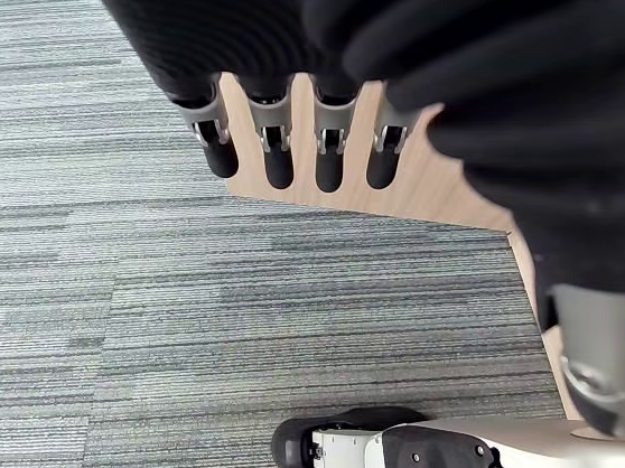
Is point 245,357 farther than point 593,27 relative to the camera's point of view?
Yes

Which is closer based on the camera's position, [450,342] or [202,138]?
[202,138]

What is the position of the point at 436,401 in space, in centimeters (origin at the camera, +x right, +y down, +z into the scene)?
(15.9, 21.5, 43.1)

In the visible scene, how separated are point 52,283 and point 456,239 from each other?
60.3 cm

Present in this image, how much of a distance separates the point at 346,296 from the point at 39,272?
0.45m

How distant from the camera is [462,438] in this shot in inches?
7.39

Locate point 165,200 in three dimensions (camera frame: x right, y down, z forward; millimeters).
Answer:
(-238, -54, 553)

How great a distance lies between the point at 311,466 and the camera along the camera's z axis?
0.37 meters

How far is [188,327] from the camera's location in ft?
1.53

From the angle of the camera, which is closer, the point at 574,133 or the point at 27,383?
the point at 574,133

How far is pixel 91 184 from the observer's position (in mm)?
567

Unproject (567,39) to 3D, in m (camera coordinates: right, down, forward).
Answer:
(0.026, -0.020, 0.035)

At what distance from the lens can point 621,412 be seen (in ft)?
0.26

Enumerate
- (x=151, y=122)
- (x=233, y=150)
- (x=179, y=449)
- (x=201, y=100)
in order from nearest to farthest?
(x=201, y=100)
(x=233, y=150)
(x=179, y=449)
(x=151, y=122)

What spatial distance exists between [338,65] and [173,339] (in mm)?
474

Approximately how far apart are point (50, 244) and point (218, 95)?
0.55 meters

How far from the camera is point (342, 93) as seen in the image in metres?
0.11

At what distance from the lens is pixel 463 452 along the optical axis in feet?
0.61

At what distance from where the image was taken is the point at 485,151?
4.8cm

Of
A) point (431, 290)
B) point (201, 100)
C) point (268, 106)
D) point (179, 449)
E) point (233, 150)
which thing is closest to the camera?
point (201, 100)

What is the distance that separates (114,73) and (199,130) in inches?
28.25

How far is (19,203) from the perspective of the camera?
0.55 meters

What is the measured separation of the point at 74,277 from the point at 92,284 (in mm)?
31
